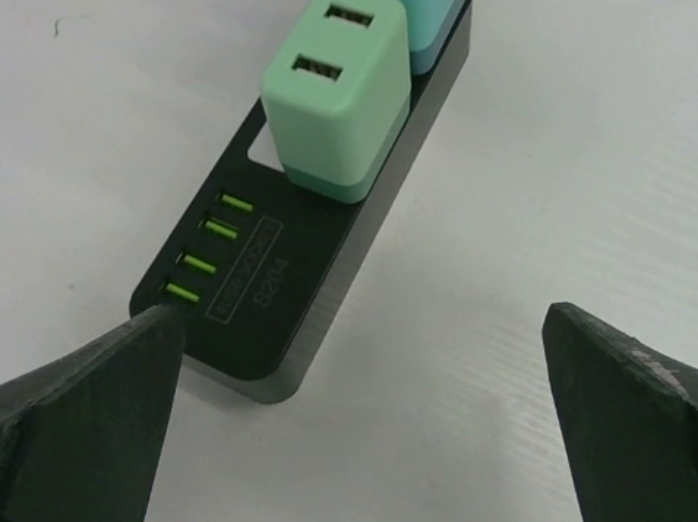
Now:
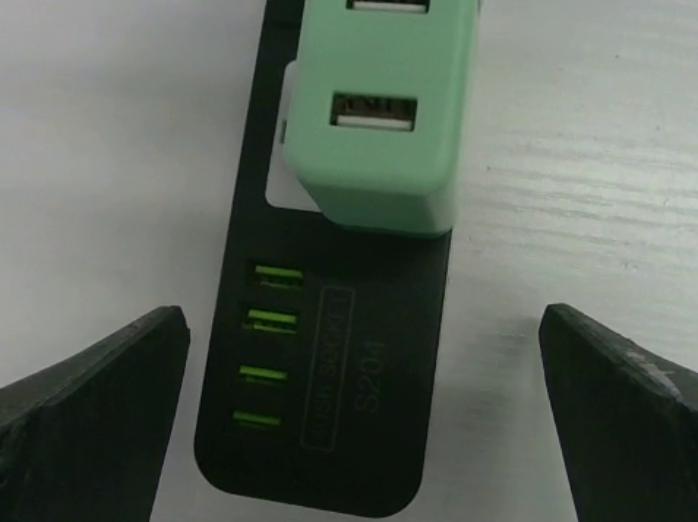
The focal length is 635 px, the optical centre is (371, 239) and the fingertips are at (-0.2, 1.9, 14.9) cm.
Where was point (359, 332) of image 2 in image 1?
[275, 252]
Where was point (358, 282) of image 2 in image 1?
[288, 220]
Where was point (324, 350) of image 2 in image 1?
[246, 257]
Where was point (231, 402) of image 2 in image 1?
[169, 276]
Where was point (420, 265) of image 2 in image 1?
[334, 220]
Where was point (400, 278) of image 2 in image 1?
[317, 225]
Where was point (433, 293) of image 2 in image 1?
[336, 239]
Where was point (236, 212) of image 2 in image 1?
[224, 156]
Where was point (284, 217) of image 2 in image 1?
[255, 169]
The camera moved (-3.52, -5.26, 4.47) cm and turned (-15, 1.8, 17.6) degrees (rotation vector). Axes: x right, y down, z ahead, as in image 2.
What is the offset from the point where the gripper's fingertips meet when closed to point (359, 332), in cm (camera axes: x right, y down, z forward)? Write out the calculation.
Same point in image 1: (275, 252)
Lens distortion: small
With the camera's turn undone = (275, 252) rotated by (15, -1.8, -17.6) degrees = (235, 118)
Parallax in y = 118 - 332 = -214 px
Pixels from centre = 118 - 239 = -121 px
Depth = (focal length * move down - pixels from centre * move ahead) / parallax = (635 * (-5.26) - (-121) * 4.47) / (-214) = (-3340.1 - (-540.87)) / (-214) = -2799.23 / (-214) = 13.1 cm
Right of the camera = (x - centre x) * depth / focal length = (359 - 371) * 13.1 / 635 = -0.2 cm
Down from the camera = (y - centre y) * depth / focal length = (332 - 239) * 13.1 / 635 = 1.9 cm
From the fingertips = (right, down, depth) - fingertips = (-0.2, 1.9, 13.1) - (-0.2, 1.9, 14.9) = (0.0, 0.0, -1.8) cm
Between the fingers? maybe
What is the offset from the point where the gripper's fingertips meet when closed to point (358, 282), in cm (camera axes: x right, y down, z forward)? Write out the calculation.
Same point in image 1: (288, 220)
Lens distortion: small
With the camera's turn undone = (288, 220) rotated by (15, -1.8, -17.6) degrees = (236, 82)
Parallax in y = 82 - 282 = -200 px
Pixels from centre = 82 - 239 = -157 px
Depth = (focal length * move down - pixels from centre * move ahead) / parallax = (635 * (-5.26) - (-157) * 4.47) / (-200) = (-3340.1 - (-701.79)) / (-200) = -2638.31 / (-200) = 13.2 cm
Right of the camera = (x - centre x) * depth / focal length = (358 - 371) * 13.2 / 635 = -0.3 cm
Down from the camera = (y - centre y) * depth / focal length = (282 - 239) * 13.2 / 635 = 0.9 cm
From the fingertips = (right, down, depth) - fingertips = (-0.3, 0.9, 13.2) - (-0.2, 1.9, 14.9) = (-0.1, -1.0, -1.7) cm
Between the fingers? no
